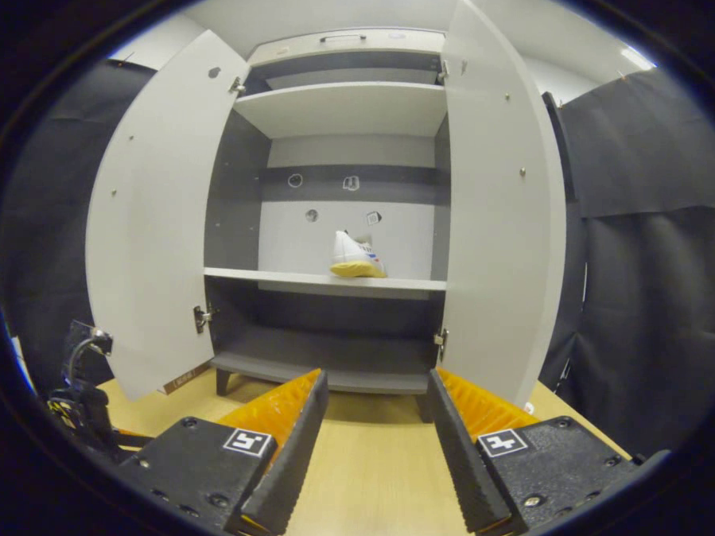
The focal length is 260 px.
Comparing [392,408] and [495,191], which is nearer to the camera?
[495,191]

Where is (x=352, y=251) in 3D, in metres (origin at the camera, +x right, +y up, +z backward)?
(-0.007, 0.028, -0.389)

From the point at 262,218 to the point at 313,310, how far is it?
13.32 inches

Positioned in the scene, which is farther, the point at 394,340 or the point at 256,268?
the point at 256,268

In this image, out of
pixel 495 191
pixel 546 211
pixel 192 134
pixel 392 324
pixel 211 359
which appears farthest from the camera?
pixel 392 324

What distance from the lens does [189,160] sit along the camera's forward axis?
0.349m

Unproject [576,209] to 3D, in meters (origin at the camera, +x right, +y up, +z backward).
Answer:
(0.910, 0.292, -0.741)

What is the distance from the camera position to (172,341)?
0.339 metres

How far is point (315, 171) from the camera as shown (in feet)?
2.211

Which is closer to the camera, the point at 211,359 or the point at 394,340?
the point at 211,359

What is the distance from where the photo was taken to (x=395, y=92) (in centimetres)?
41.5

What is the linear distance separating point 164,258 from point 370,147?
1.977ft

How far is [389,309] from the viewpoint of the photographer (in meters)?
0.647

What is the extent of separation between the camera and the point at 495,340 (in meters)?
0.202

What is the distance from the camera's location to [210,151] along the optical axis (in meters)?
0.401

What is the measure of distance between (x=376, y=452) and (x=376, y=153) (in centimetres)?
79.4

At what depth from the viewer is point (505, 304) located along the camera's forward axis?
193 millimetres

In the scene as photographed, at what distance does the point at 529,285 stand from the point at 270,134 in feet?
2.533

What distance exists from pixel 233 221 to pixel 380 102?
470 millimetres

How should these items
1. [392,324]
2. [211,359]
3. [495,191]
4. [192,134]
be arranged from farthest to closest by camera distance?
[392,324]
[211,359]
[192,134]
[495,191]

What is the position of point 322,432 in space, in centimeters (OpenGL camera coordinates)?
(-7.3, -35.2, -38.4)

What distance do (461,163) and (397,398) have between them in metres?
0.555

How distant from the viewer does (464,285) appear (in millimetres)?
306
